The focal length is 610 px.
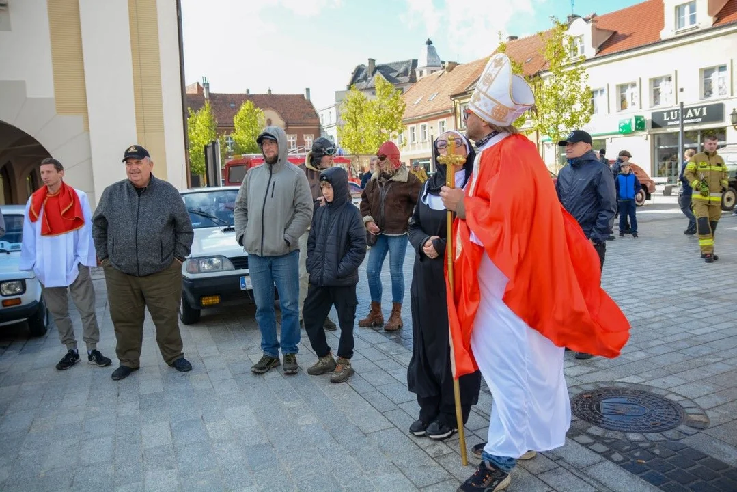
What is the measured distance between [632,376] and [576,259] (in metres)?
2.22

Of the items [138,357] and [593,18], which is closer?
[138,357]

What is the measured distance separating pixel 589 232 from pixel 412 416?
8.51ft

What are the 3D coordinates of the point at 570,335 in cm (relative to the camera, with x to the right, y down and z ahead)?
(102, 45, 308)

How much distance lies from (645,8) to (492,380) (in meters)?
39.3

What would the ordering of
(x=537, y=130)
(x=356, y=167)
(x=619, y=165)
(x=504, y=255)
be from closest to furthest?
(x=504, y=255) < (x=619, y=165) < (x=537, y=130) < (x=356, y=167)

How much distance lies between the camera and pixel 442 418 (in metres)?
3.86

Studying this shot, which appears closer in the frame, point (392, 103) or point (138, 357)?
point (138, 357)

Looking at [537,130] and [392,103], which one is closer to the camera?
[537,130]

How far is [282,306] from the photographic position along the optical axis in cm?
538

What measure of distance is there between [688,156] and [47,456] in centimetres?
1193

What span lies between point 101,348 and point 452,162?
469 centimetres

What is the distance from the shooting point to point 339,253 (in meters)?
5.05

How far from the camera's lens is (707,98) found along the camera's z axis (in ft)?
97.2

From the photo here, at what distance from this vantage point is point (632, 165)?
15.5m

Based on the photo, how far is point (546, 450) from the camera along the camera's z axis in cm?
345

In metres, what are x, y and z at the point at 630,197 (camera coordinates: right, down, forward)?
(6.05, -1.11, 14.08)

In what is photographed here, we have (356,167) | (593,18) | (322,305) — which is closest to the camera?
(322,305)

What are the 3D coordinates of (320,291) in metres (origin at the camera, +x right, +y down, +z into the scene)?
(-0.41, 0.38, 5.11)

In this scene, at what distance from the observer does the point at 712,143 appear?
991 centimetres

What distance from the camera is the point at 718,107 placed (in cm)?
2888

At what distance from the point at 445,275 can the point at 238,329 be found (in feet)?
13.2

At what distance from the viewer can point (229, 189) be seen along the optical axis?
8672mm
